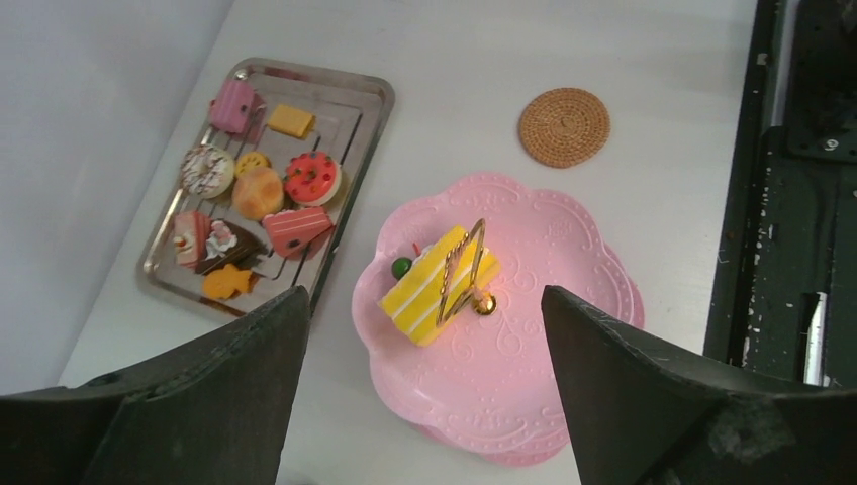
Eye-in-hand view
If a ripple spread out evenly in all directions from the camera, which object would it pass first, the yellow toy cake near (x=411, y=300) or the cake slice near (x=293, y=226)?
the yellow toy cake
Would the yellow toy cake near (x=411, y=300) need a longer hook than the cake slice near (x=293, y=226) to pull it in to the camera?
no
